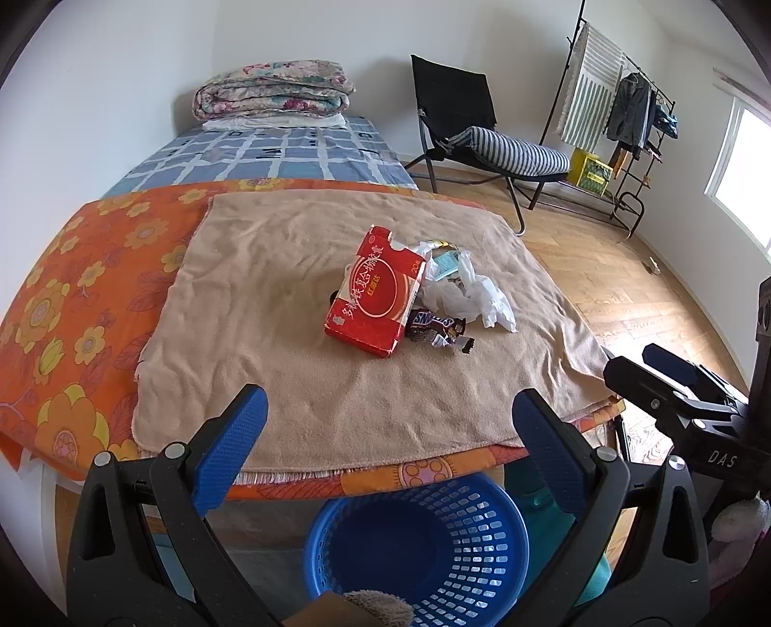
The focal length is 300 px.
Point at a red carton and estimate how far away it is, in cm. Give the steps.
Position in the image: (376, 299)
Opposite edges: (344, 276), (411, 304)
Size in pixels = sqrt((411 - 344)^2 + (304 - 276)^2) = 73 px
True size ≈ 8.3 cm
Distance = focal length * true size / size in pixels = 300 * 8.3 / 73 = 34.1 cm
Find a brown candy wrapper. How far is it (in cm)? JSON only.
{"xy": [436, 328], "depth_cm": 33.6}
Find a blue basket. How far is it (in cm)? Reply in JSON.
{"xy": [424, 545], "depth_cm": 40.1}
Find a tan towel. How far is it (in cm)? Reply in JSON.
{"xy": [299, 367], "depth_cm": 29.8}
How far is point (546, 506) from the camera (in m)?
0.333
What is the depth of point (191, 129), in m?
1.080
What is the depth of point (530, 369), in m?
0.360
